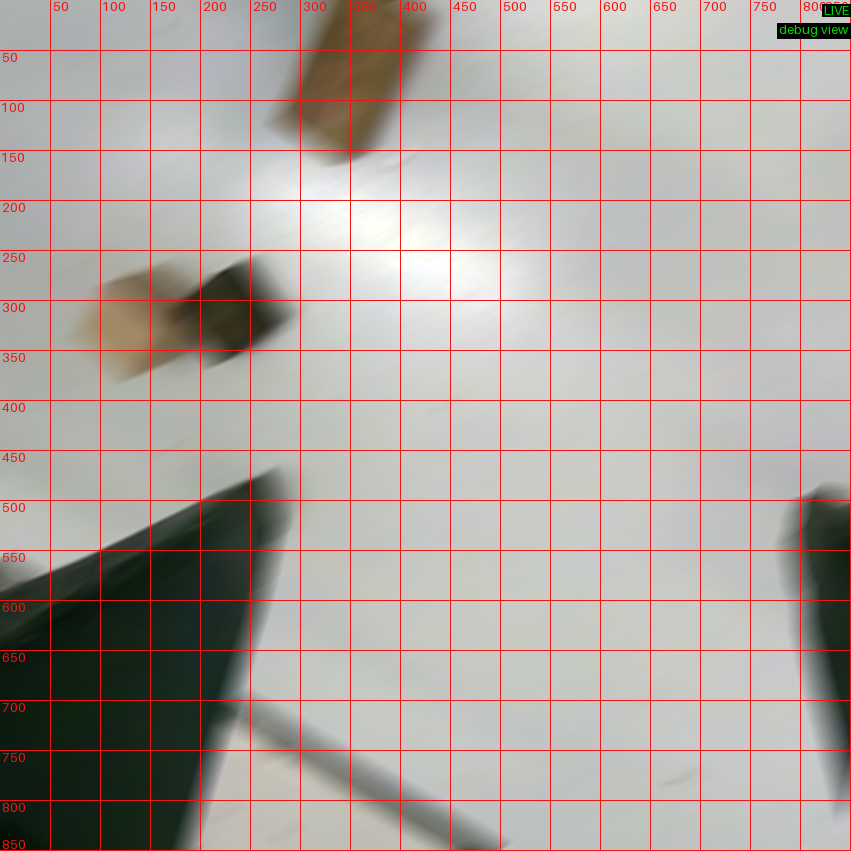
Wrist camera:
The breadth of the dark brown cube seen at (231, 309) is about 3.4 cm.
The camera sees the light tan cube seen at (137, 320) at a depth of 37.2 cm.
